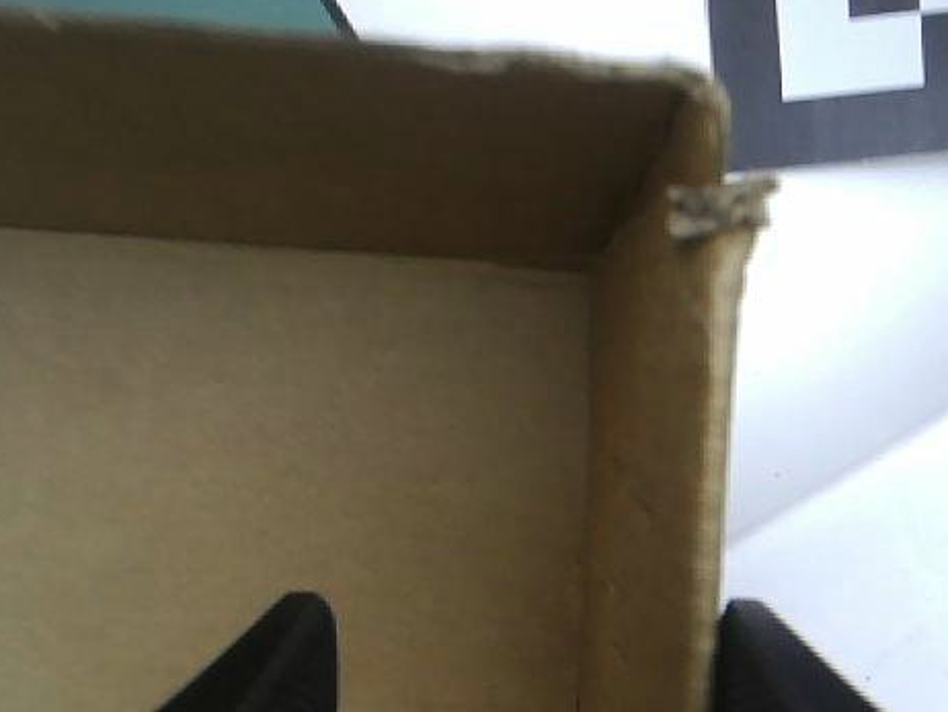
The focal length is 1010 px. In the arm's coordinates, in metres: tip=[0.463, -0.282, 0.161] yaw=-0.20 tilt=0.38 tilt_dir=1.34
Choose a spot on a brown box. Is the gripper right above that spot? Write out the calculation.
Brown box: pixel (239, 321)
Spot straight below the gripper: (511, 566)
Gap right in the image ≈ -0.057 m
Gap up in the image ≈ 0.049 m
Image right, in the arm's axes = (cos(yaw), sin(yaw)) = (cos(-0.20), sin(-0.20)) = (0.980, -0.199)
Image up, in the arm's axes = (-sin(yaw), cos(yaw)) = (0.199, 0.980)
Move = gap right * image right + gap up * image up = -0.057 * (0.980, -0.199) + 0.049 * (0.199, 0.980) = (-0.046, 0.059) m
Target = tip + move = (0.463, -0.282) + (-0.046, 0.059) = (0.417, -0.223) m
Length of the move = sqrt((-0.046)^2 + 0.059^2) = 0.075 m
Lined up (within 0.02 m)? 0.075 >= 0.02, so no
